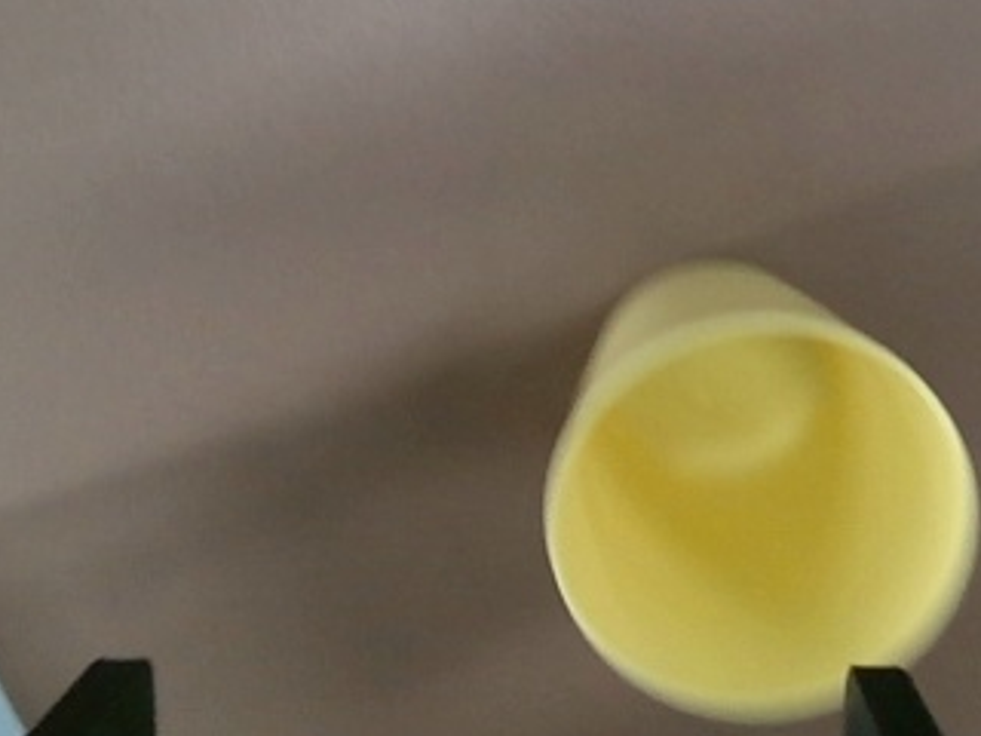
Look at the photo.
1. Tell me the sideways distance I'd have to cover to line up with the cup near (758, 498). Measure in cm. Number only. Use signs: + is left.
-5.3
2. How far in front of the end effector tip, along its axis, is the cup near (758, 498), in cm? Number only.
12.1
